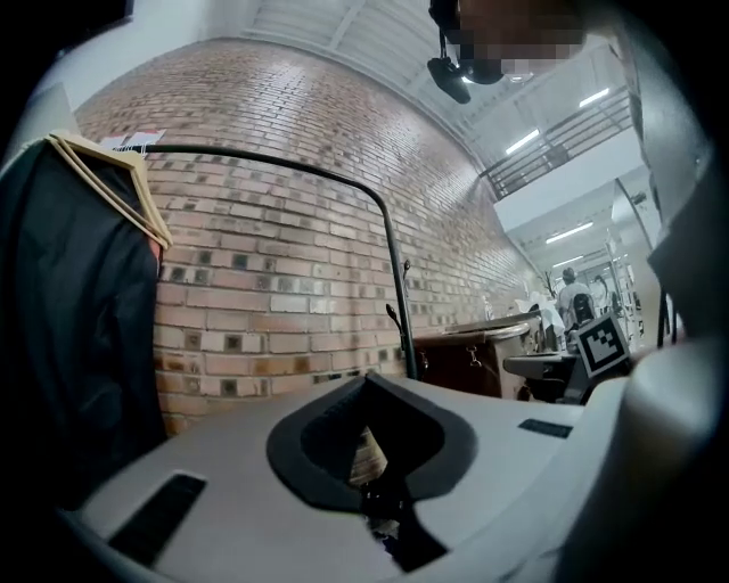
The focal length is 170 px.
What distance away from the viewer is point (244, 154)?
32.9cm

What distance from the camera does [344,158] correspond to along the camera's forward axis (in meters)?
0.82

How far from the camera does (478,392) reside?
15.88 inches

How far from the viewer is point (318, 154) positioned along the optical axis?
730 millimetres

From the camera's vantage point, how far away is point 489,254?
5.374ft

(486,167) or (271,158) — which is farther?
(486,167)

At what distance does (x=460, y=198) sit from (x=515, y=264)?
72.00 inches

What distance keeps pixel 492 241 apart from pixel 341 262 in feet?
7.12

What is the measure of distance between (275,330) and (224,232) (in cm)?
35.5

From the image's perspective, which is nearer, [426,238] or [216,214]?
[216,214]

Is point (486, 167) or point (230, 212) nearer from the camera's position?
point (230, 212)

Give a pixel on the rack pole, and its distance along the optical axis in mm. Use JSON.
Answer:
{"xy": [396, 273], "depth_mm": 459}

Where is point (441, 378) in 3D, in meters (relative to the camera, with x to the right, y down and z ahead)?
(0.256, 0.303, 0.523)

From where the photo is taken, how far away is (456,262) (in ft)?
3.71

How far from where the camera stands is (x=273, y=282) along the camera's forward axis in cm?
49.9

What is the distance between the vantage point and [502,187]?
2.85m

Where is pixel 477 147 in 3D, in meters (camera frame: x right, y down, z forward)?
(3.071, -3.935, 3.424)

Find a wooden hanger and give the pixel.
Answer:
[144, 196]

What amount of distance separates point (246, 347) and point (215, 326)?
106 millimetres
